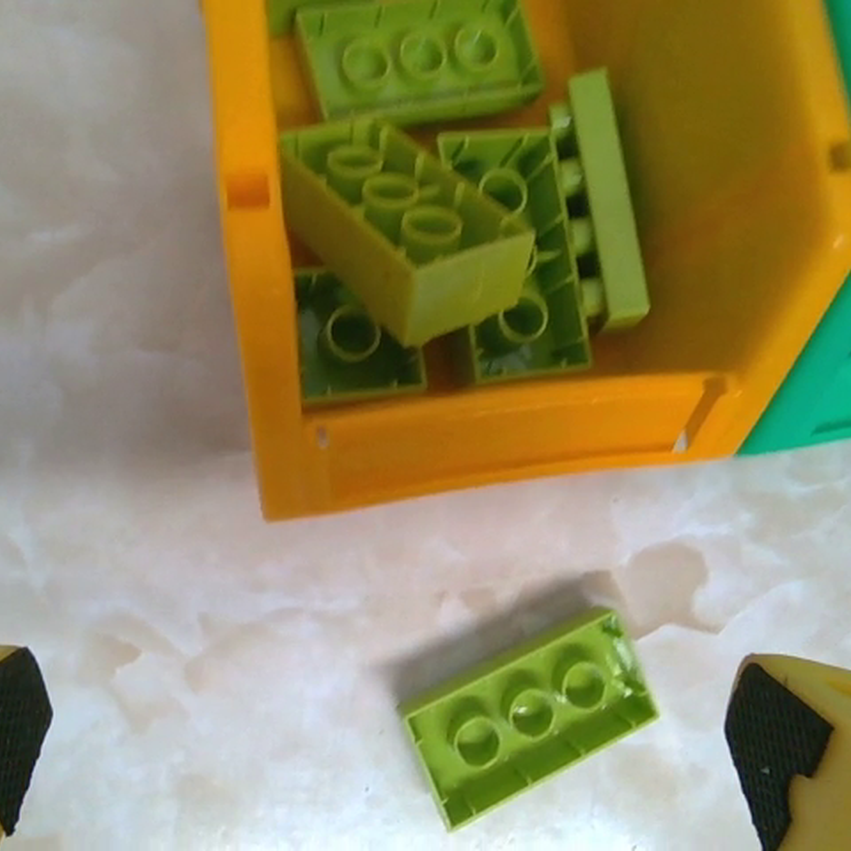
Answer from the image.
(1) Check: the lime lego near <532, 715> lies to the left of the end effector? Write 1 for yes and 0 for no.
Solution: 0
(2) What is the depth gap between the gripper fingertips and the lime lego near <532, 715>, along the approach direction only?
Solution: roughly 64 millimetres
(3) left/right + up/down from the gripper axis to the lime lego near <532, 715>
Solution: 40 millimetres to the right and 77 millimetres down
